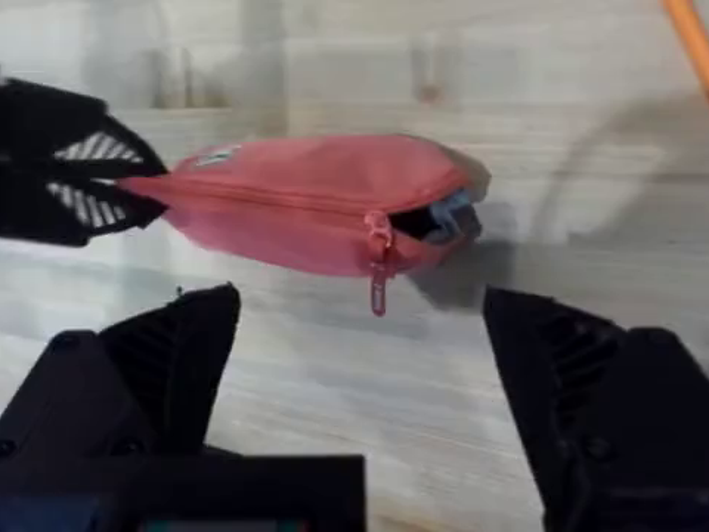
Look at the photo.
Find the depth of the orange pen at (x=699, y=55).
[a] 27.6 centimetres
[b] 16.3 centimetres
a
What's the camera depth reading for pixel (x=684, y=101)?
[a] 88.9 centimetres
[b] 16.4 centimetres
[c] 28.8 centimetres
[d] 50.6 centimetres
c
what's the real distance the orange pen at (x=699, y=55) to pixel (x=112, y=246)
[a] 46.1 centimetres
[b] 22.9 centimetres
a
Camera distance of pixel (x=597, y=84)?
[a] 16.6 centimetres
[b] 30.5 centimetres
b
What's the distance from my viewpoint to pixel (x=409, y=129)?
[a] 35.6 centimetres
[b] 76.7 centimetres
[c] 52.3 centimetres
[d] 112.6 centimetres
a
